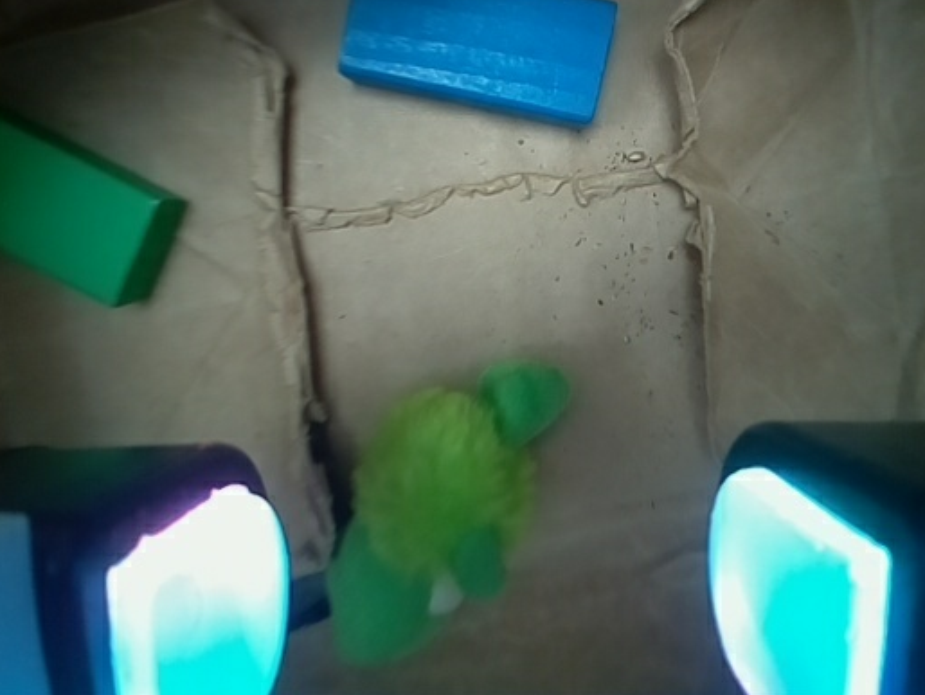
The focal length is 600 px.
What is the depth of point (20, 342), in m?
0.15
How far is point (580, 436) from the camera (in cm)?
16.0
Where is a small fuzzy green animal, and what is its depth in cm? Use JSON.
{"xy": [443, 508], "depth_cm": 12.6}
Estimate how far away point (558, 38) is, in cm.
13.9
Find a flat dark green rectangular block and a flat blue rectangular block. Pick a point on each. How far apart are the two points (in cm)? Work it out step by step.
Flat dark green rectangular block: pixel (47, 202), depth ≈ 14.0 cm
Flat blue rectangular block: pixel (479, 33), depth ≈ 13.8 cm
Offset in the image plane ≈ 11.3 cm
Depth offset = 14.0 - 13.8 = 0.2 cm
Straight-line distance = sqrt(offset in the image plane^2 + depth offset^2) = sqrt(11.3^2 + 0.2^2) = 11.3 cm
